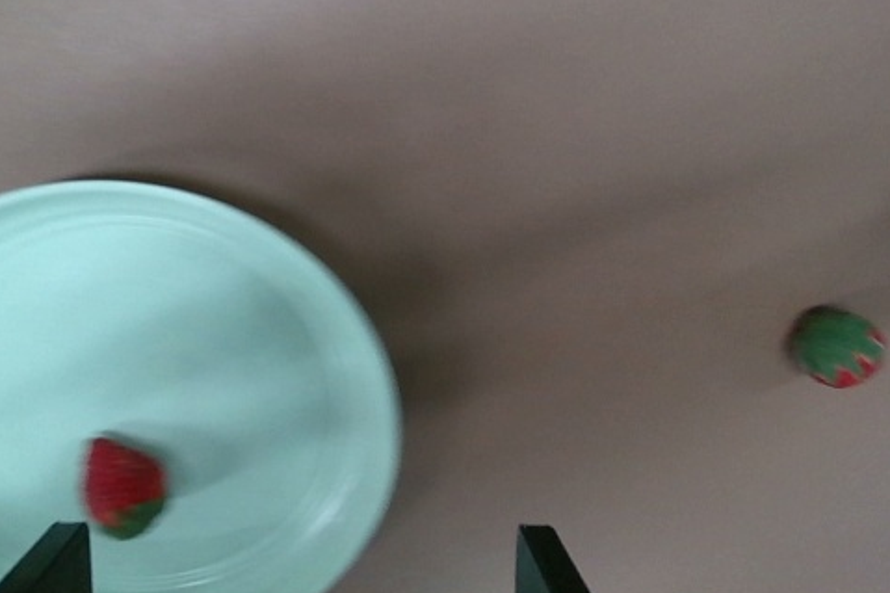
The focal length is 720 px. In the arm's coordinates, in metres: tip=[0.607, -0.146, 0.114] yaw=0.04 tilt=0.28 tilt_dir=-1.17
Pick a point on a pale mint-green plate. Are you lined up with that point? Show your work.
Pale mint-green plate: at (58, 315)
Going straight down, the gripper lands at: (291, 331)
Offset right in the picture: about -0.084 m
Offset up in the picture: about 0.011 m
Picture right, in the arm's axes = (cos(yaw), sin(yaw)) = (cos(0.04), sin(0.04)) = (0.999, 0.040)
Picture up, in the arm's axes = (-sin(yaw), cos(yaw)) = (-0.040, 0.999)
Move = offset right * picture right + offset up * picture up = -0.084 * (0.999, 0.040) + 0.011 * (-0.040, 0.999) = (-0.084, 0.008) m
Goal = tip + move = (0.607, -0.146) + (-0.084, 0.008) = (0.523, -0.138) m
Length of the move = sqrt((-0.084)^2 + 0.008^2) = 0.084 m
Lined up (within 0.02 m)? 0.084 >= 0.02, so no
